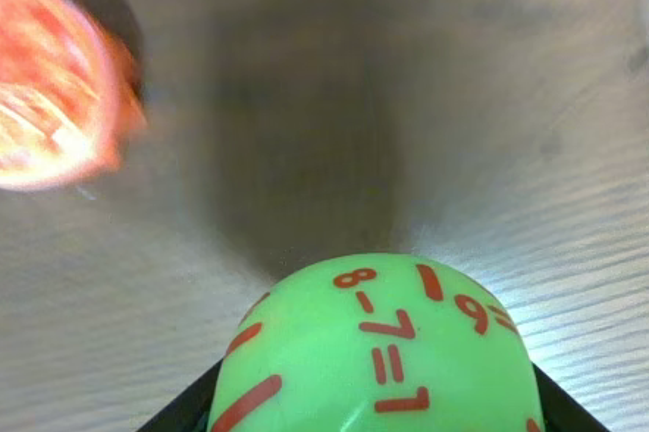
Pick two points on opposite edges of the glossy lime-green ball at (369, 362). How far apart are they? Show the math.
Physical size ≈ 4.6 cm
Edges: (223, 362), (529, 362)
Size in the image = 529 − 223 = 306 px
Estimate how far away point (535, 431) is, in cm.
6.4
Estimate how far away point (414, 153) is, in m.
0.147
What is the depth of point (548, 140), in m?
0.148
